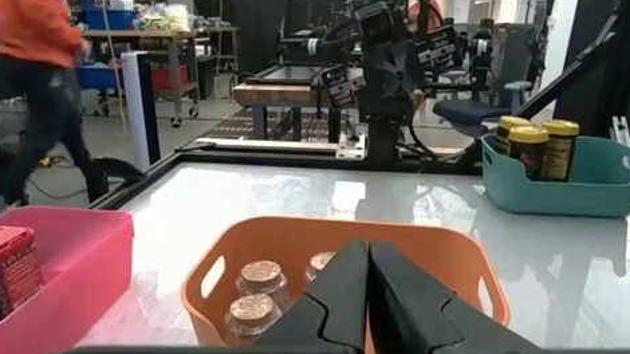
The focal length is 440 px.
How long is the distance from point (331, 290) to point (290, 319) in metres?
0.01

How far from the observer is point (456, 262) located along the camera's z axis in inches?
13.48

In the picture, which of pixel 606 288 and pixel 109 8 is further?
pixel 109 8

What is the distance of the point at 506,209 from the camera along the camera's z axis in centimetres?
58.1

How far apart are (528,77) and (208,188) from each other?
9.001ft

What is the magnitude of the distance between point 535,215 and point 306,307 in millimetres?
584

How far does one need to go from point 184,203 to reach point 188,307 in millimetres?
379

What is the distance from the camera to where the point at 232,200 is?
622 millimetres

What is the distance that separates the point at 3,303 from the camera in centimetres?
32.2

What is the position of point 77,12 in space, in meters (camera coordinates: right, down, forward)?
(-2.394, -1.652, 4.455)

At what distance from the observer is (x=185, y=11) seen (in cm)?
452.0

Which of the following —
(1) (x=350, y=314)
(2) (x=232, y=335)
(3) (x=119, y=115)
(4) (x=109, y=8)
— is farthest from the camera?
(3) (x=119, y=115)

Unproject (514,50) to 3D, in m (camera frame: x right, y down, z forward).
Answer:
(1.268, -0.806, 2.724)

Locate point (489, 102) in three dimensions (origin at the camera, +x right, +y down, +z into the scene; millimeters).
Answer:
(1157, -491, 2835)

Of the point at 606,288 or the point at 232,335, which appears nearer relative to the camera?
the point at 232,335

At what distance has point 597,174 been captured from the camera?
24.78 inches

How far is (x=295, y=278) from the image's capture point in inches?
14.96

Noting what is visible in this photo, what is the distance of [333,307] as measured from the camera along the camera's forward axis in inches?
2.70

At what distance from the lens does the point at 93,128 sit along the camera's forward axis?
4.49 meters

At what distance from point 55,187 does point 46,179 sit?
21.2 centimetres

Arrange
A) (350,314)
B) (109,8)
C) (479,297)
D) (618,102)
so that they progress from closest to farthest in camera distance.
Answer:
(350,314) < (479,297) < (618,102) < (109,8)
